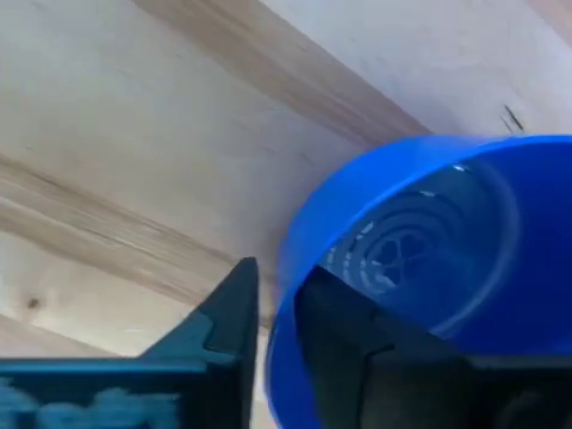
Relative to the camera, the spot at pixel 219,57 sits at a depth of 10 cm.
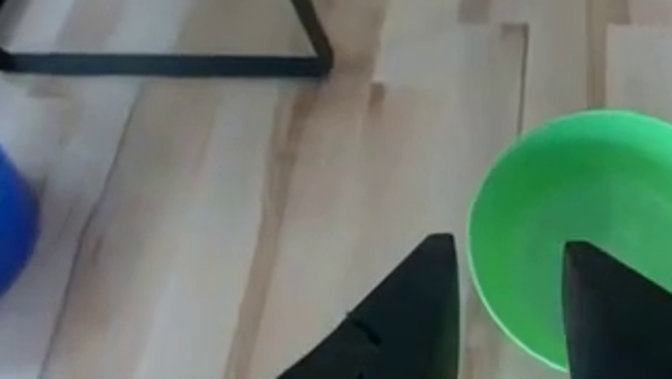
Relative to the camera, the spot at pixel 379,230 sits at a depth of 35 cm.
